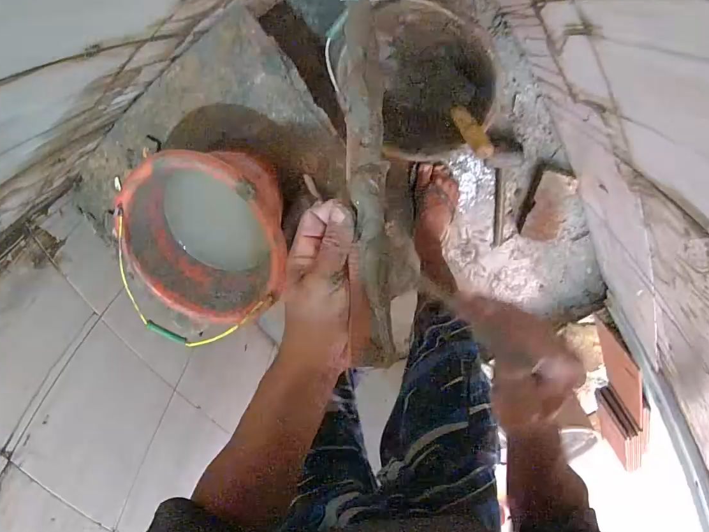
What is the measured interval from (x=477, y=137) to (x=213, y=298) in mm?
522

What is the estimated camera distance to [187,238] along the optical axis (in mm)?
634

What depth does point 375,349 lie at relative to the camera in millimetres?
289

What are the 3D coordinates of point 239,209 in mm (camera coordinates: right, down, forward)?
(-187, -89, 615)

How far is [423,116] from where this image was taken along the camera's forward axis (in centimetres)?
71.5

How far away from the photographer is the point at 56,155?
0.506m

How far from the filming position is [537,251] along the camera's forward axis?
3.242 ft

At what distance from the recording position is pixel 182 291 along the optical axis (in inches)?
25.63

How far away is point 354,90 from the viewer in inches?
13.09

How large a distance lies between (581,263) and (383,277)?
90.9cm

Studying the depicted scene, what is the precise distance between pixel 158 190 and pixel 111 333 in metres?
0.376

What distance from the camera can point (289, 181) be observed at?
650 millimetres

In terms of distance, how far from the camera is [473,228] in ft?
3.213

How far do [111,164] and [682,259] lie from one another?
101.6 cm

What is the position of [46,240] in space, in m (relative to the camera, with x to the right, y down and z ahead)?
(-0.712, -0.043, 0.698)

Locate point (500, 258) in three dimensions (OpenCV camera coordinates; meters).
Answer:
(0.397, -0.018, 1.022)

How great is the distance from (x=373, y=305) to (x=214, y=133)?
506 mm
